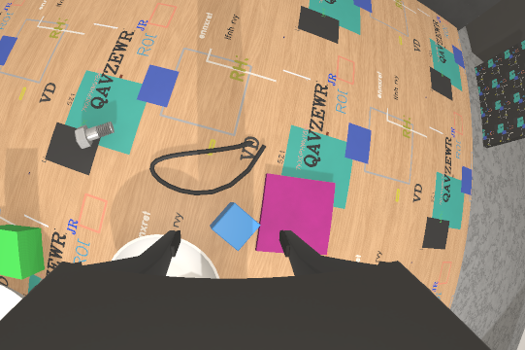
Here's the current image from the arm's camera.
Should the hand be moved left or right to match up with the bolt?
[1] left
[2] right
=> 1
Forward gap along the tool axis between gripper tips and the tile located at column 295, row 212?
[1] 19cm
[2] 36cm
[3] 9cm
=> 1
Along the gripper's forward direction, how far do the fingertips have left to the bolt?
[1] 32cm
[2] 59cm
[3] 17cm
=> 3
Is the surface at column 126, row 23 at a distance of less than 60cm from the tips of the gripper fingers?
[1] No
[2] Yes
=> 2
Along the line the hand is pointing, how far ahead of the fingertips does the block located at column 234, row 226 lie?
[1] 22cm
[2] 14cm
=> 2
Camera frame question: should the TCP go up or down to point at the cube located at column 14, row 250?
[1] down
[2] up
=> 1
